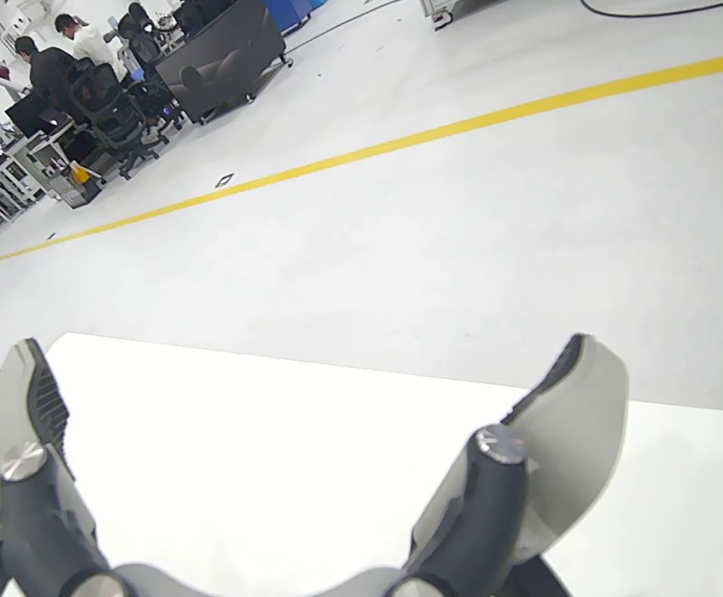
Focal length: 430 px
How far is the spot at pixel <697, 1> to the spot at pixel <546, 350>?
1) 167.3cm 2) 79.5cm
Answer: 1
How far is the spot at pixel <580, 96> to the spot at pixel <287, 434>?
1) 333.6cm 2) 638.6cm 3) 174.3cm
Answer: 3
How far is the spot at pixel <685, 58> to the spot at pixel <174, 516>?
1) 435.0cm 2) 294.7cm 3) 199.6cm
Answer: 3
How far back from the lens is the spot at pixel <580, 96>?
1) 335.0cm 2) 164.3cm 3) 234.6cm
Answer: 2
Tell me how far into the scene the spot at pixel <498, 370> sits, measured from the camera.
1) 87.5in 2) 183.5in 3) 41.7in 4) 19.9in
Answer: 3
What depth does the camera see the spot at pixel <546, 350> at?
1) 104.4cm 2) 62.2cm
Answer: 1
